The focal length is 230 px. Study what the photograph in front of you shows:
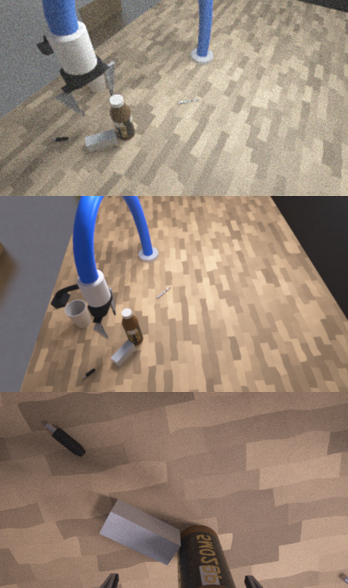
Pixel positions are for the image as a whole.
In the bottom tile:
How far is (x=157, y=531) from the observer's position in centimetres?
23.6

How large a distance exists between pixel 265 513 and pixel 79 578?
0.241 m

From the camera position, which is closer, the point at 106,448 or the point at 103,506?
the point at 106,448

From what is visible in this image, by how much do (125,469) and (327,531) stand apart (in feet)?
0.803

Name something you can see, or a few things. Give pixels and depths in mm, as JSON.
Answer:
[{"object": "plug", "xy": [66, 440], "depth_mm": 218}, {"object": "block", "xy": [142, 532], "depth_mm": 229}]

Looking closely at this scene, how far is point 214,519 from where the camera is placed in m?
0.261

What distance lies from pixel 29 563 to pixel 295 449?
0.335 metres

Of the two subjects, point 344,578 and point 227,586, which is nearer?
point 227,586

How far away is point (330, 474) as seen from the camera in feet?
0.798

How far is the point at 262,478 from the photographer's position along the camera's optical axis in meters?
0.245

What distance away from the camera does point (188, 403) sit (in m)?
0.218

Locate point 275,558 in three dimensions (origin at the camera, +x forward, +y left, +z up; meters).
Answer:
(0.280, -0.125, -0.084)

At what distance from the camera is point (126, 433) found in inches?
8.96

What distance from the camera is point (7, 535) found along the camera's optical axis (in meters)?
0.267

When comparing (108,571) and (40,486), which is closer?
(40,486)

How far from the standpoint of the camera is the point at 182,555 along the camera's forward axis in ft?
0.738

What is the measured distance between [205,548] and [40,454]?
193mm

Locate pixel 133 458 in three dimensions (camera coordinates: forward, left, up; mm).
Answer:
(236, 43, 33)
